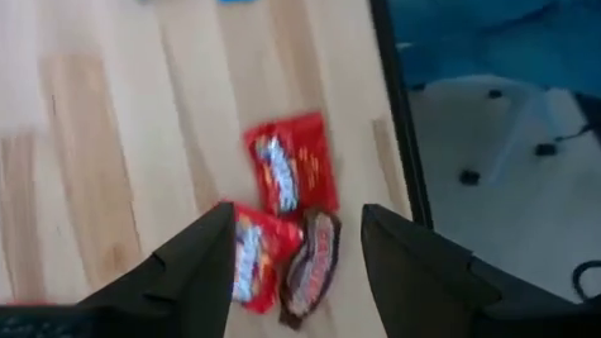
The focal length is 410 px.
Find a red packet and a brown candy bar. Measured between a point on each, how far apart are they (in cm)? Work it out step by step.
Red packet: at (286, 143), depth ~ 32.5 cm
Brown candy bar: at (305, 284), depth ~ 30.6 cm
Offset in the image plane ~ 10.6 cm
Depth offset = 32.5 - 30.6 = 1.9 cm
Distance = sqrt(offset in the image plane**2 + depth offset**2) = sqrt(10.6**2 + 1.9**2) = 10.8 cm
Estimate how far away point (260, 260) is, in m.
0.295
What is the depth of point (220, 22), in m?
0.324
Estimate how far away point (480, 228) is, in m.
1.429
